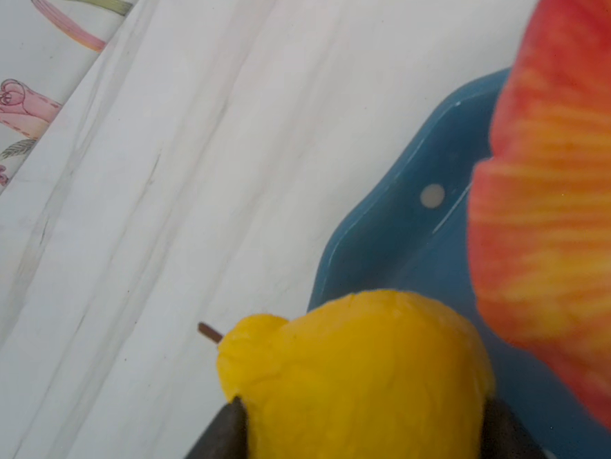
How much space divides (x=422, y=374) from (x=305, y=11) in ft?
0.524

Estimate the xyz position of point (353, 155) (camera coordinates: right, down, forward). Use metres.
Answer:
(0.018, -0.025, 0.165)

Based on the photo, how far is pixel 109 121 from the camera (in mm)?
305

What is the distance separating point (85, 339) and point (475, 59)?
24.4cm

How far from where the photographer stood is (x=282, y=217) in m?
0.186

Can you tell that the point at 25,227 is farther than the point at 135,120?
Yes

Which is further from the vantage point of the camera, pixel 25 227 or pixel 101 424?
pixel 25 227

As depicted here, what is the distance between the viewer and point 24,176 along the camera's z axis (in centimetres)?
38.8

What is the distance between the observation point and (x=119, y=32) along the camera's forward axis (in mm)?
321

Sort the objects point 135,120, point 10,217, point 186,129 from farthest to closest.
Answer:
point 10,217, point 135,120, point 186,129

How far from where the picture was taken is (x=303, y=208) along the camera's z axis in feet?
0.586

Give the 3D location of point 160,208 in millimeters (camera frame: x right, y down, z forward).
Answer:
(-71, -11, 247)

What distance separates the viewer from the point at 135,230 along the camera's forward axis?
0.857ft

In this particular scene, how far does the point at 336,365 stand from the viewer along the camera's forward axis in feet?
0.271

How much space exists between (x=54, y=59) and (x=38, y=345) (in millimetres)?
204

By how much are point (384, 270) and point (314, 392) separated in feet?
0.183

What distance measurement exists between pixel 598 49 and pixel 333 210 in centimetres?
12.8

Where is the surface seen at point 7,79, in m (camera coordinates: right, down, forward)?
(-0.229, -0.112, 0.386)

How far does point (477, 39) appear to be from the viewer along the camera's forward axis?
0.136m

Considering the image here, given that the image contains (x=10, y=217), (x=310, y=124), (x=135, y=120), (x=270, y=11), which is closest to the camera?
(x=310, y=124)

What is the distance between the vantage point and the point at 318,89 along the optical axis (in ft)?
0.598

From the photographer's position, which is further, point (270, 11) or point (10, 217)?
point (10, 217)

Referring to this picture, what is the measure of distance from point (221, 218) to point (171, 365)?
2.48 inches
